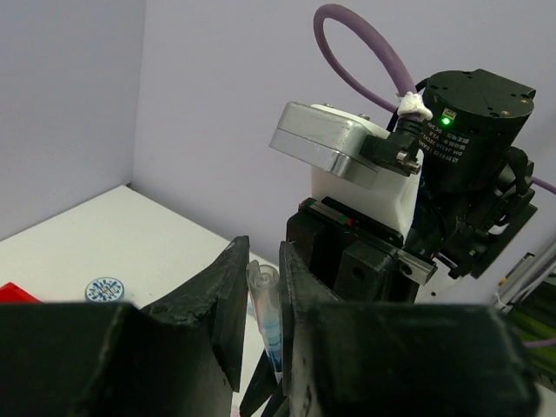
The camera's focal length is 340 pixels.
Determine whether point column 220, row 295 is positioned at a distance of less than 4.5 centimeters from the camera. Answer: Nope
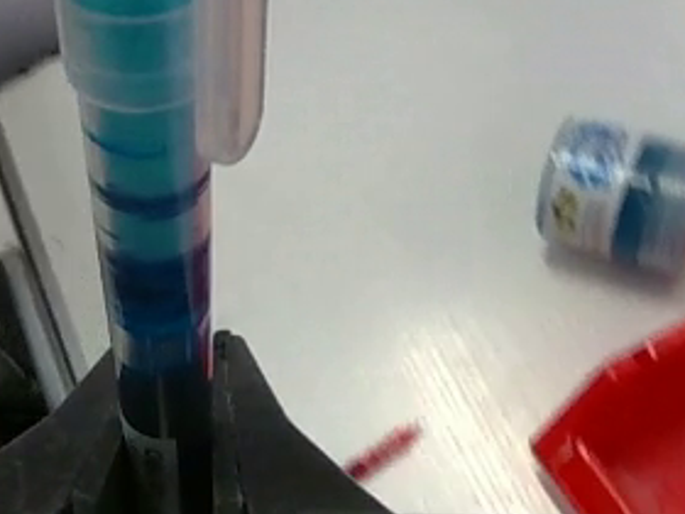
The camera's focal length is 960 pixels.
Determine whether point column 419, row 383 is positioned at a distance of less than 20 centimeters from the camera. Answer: Nope
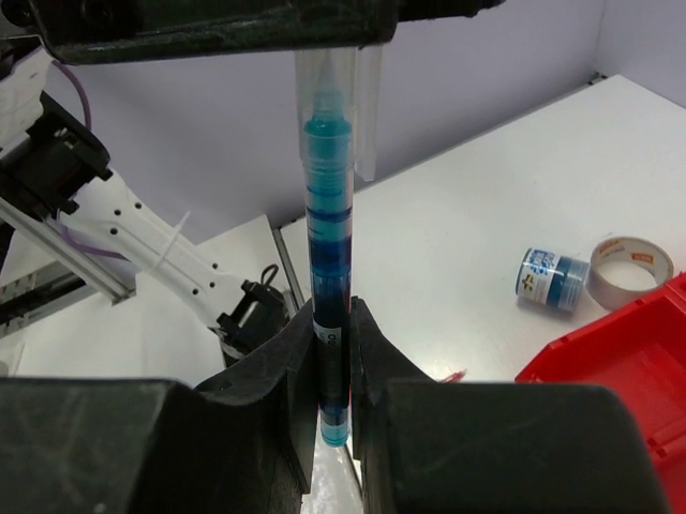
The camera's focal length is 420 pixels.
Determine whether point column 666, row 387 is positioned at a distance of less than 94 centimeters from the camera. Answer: Yep
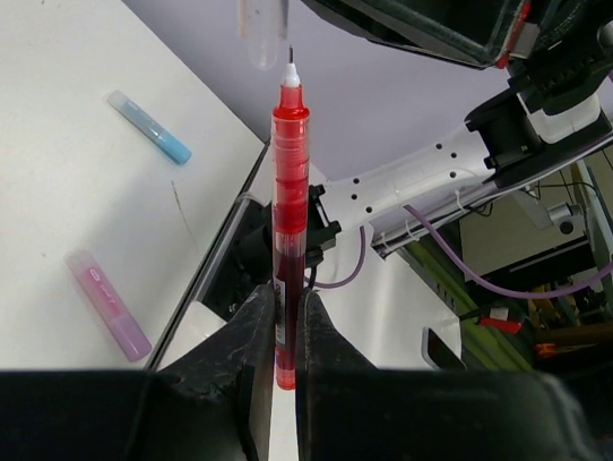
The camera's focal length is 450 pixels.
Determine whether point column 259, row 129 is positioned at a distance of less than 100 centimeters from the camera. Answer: Yep
